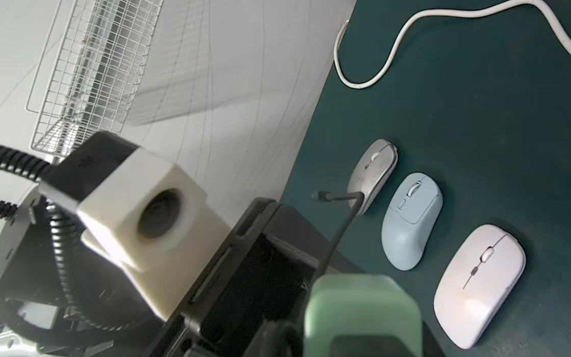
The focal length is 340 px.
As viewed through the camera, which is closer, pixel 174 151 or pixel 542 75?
pixel 542 75

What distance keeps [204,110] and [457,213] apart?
505 mm

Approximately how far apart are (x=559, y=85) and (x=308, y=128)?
48.6 cm

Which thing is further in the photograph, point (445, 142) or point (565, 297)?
point (445, 142)

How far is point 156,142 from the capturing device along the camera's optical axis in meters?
0.688

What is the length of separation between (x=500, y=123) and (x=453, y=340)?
0.212 m

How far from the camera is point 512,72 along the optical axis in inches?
13.08

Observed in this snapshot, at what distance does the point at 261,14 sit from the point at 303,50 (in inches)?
4.22

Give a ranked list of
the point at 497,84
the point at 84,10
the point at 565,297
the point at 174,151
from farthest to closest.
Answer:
the point at 174,151, the point at 84,10, the point at 497,84, the point at 565,297

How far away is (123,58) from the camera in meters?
0.608

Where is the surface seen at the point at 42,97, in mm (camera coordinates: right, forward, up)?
(-376, 598, 124)

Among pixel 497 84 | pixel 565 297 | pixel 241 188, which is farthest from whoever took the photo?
pixel 241 188

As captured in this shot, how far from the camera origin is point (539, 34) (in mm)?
312

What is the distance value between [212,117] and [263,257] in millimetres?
561

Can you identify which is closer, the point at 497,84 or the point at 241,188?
the point at 497,84

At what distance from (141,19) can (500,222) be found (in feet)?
1.987

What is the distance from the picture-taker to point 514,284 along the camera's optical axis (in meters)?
0.285

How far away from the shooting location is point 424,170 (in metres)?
0.413

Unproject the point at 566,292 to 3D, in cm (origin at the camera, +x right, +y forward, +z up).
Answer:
(22.7, 25.3, -8.6)

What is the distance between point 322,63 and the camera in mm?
727

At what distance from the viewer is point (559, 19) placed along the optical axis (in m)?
0.296

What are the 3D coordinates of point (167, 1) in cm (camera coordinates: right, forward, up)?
(-20.0, 61.1, 29.1)

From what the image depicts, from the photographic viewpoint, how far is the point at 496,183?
0.325m
